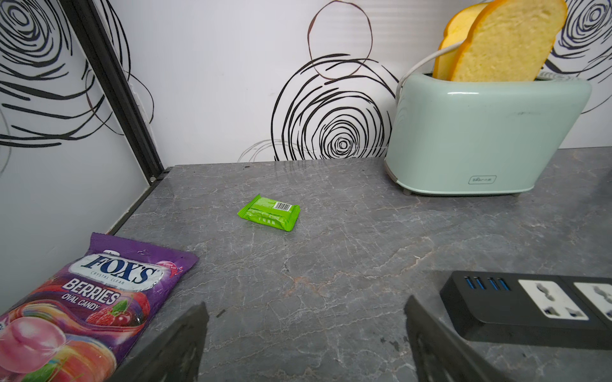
Operator: What is the separation between the fingertips and the black power strip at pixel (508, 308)? (in m) Return JSON.
Robot: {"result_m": 0.203}
